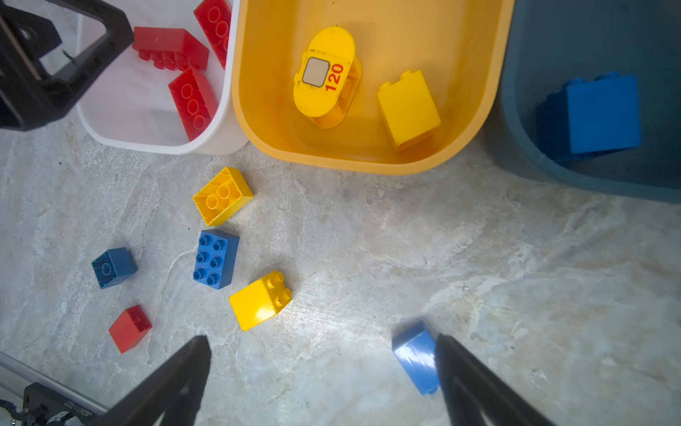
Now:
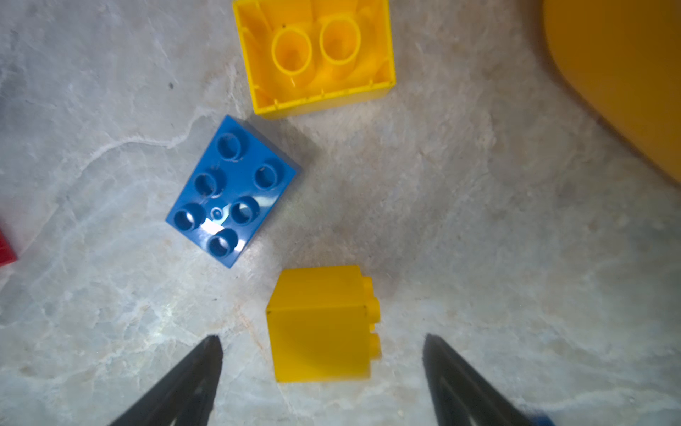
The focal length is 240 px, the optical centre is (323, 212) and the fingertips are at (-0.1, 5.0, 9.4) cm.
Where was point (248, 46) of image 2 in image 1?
[199, 206]
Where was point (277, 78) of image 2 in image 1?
[211, 211]
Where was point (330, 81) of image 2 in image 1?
[224, 204]
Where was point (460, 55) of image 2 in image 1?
[276, 167]
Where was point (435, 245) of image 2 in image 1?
[304, 245]
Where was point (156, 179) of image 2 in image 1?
[192, 267]
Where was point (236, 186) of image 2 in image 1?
[211, 255]
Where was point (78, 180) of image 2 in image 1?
[167, 280]
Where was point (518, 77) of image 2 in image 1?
[300, 163]
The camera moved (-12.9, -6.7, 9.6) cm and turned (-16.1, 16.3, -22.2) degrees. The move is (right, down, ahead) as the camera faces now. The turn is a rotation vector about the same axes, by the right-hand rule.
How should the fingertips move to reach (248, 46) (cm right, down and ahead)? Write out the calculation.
Same point in image 1: (199, 206)
Lens distortion: small
Without the rotation = (199, 206) rotated by (16.1, -16.3, 22.2) degrees = (110, 48)
Shift in x = 110 − 248 = -138 px
Pixels from centre = 110 − 323 = -213 px
Depth = (focal length × move right − pixels from centre × move ahead) ÷ shift = (240 × (-12.9) − (-213) × 9.6) ÷ (-138) = (-3096 − (-2044.8)) ÷ (-138) = -1051.2 ÷ (-138) = 7.6 cm
Right of the camera ≈ -2.4 cm
Down from the camera ≈ -4.9 cm
Offset = (right, down, depth) − fingertips = (-2.4, -4.9, 7.6) − (-0.1, 5.0, 9.4) = (-2.3, -9.9, -1.8) cm
Between the fingers? no
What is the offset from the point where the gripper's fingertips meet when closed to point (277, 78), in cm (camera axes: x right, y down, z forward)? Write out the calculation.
Same point in image 1: (211, 211)
Lens distortion: small
Without the rotation = (211, 211) rotated by (16.1, -16.3, 22.2) degrees = (127, 63)
Shift in x = 127 − 277 = -150 px
Pixels from centre = 127 − 323 = -196 px
Depth = (focal length × move right − pixels from centre × move ahead) ÷ shift = (240 × (-12.9) − (-196) × 9.6) ÷ (-150) = (-3096 − (-1881.6)) ÷ (-150) = -1214.4 ÷ (-150) = 8.1 cm
Right of the camera ≈ -1.6 cm
Down from the camera ≈ -4.3 cm
Offset = (right, down, depth) − fingertips = (-1.6, -4.3, 8.1) − (-0.1, 5.0, 9.4) = (-1.5, -9.3, -1.3) cm
Between the fingers? no
